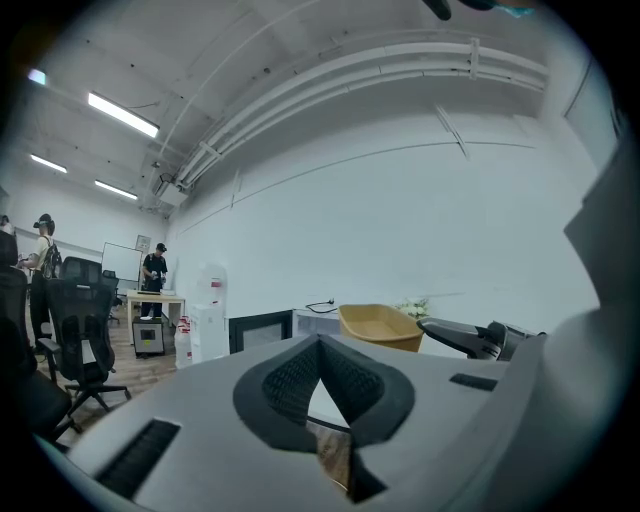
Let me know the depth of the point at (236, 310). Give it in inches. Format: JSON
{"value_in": 63.0}
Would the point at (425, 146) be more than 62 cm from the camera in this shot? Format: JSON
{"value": true}
